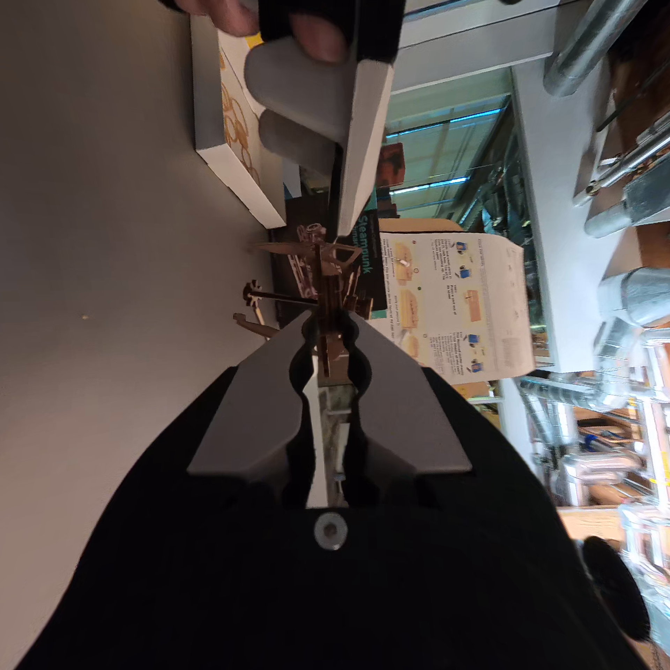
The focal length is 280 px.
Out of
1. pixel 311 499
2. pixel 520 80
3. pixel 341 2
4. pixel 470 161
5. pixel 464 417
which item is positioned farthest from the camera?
pixel 470 161

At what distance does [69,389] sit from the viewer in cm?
14.3

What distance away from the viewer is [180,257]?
235mm

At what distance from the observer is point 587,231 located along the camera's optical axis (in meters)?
2.491

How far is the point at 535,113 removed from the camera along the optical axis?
8.566 ft

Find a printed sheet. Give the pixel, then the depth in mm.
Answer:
[453, 308], 518 mm

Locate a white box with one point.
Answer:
[232, 145]

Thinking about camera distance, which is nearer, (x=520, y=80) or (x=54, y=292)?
(x=54, y=292)

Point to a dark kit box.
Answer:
[366,261]

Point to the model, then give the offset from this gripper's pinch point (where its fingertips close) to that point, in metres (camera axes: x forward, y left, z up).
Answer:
[326, 275], offset (-0.006, 0.003, 0.018)

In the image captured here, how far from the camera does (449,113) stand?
3.670 metres

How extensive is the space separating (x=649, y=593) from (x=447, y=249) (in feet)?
11.026

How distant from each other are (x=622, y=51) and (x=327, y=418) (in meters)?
4.923

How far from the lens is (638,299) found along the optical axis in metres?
2.117

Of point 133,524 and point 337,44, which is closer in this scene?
point 133,524

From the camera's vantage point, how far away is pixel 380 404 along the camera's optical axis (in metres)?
0.080

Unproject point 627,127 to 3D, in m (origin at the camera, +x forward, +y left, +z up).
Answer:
(2.502, -2.604, 1.849)

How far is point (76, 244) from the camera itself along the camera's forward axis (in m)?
0.153

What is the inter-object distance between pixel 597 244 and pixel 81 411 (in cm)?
351.3

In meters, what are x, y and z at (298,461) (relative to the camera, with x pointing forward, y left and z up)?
(0.073, 0.009, -0.033)

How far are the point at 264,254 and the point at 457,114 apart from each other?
4.641 m
